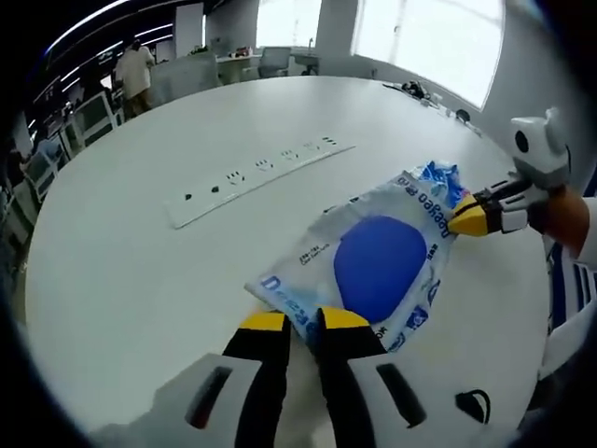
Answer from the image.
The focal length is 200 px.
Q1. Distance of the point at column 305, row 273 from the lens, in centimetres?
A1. 13.2 cm from the camera.

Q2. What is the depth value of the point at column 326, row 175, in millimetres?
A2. The camera is 242 mm from the point at column 326, row 175.

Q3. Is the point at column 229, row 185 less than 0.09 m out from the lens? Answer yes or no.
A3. no

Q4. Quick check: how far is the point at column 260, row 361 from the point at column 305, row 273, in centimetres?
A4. That's roughly 7.7 cm.

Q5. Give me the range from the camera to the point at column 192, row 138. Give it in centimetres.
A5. 28.5 cm from the camera.

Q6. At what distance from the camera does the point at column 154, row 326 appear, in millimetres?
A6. Around 108 mm.

